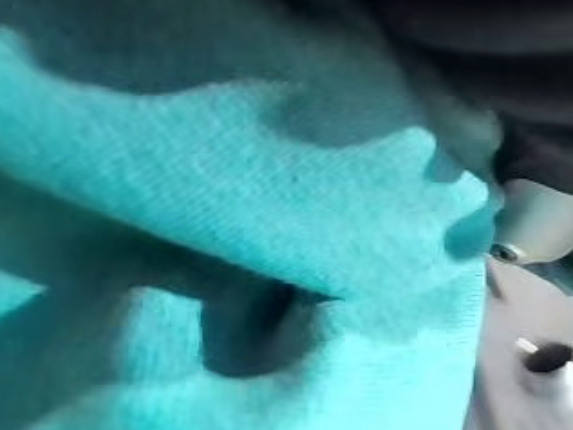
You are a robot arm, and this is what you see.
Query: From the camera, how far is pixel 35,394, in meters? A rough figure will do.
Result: 0.08 m.
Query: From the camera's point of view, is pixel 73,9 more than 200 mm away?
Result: No.
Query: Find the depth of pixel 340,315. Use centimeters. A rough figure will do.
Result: 7 cm.
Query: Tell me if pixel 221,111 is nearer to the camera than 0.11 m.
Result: Yes.
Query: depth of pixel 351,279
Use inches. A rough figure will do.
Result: 3 in.
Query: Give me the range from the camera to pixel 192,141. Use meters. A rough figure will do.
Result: 0.06 m.
